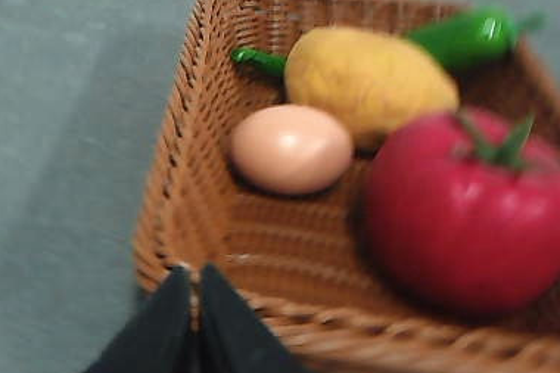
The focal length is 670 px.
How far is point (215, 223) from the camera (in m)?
0.287
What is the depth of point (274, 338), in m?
0.095
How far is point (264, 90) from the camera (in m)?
0.415
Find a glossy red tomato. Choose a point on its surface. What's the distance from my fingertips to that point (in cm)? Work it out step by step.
Where the fingertips would meet: pixel (200, 285), depth ~ 12.3 cm
Glossy red tomato: pixel (476, 235), depth ~ 24.0 cm
Ahead = object depth - fingertip depth = 24.0 - 12.3 = 11.7 cm
Right of the fingertips ~ 10.0 cm
Down from the fingertips ~ 1.0 cm
Distance = sqrt(ahead**2 + right**2 + down**2) = sqrt(11.7**2 + 10.0**2 + 1.0**2) = 15.4 cm
